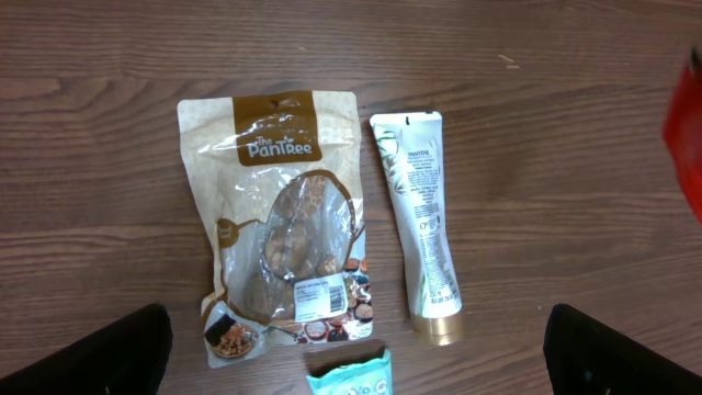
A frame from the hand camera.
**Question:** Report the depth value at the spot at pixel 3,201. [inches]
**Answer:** 11.2

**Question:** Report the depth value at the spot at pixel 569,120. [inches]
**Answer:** 15.2

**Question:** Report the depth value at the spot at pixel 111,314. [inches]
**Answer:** 11.9

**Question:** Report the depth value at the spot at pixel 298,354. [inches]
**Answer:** 13.3

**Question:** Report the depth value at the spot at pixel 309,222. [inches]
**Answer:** 12.2

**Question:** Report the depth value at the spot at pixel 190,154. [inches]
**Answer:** 11.1

